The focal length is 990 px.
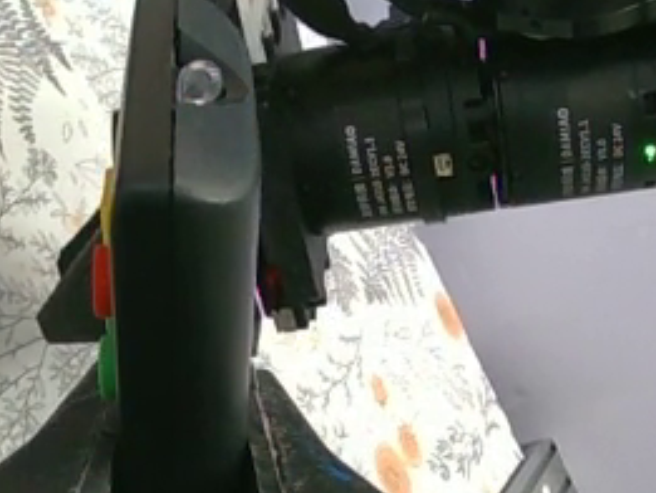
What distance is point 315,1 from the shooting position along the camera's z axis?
28.5 cm

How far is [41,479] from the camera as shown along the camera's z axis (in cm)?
9.4

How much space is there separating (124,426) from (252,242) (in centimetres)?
2.3

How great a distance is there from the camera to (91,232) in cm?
33.8

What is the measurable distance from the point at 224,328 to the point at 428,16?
8.13 inches

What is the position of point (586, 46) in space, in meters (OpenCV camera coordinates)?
(0.067, -0.052, 0.269)

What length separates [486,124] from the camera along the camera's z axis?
27.5 centimetres

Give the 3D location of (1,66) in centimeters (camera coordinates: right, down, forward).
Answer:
(-14.0, -7.7, 41.1)

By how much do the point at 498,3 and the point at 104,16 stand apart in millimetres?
307

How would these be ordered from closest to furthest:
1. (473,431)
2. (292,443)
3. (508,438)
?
(292,443)
(473,431)
(508,438)

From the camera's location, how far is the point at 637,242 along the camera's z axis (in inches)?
30.96

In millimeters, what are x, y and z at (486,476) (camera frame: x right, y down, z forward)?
(108, 159, 696)

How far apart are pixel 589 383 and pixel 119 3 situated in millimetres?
491

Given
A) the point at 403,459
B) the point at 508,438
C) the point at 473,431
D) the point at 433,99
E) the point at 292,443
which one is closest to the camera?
the point at 292,443

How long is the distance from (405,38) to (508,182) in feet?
0.16

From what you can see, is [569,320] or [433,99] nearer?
[433,99]

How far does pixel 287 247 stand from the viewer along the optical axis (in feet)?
0.94

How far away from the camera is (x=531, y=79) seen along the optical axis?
270mm

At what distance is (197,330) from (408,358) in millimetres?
585

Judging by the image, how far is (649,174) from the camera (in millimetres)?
281

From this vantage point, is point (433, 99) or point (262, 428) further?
point (433, 99)

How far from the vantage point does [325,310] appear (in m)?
0.59

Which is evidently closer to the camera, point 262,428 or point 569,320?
point 262,428
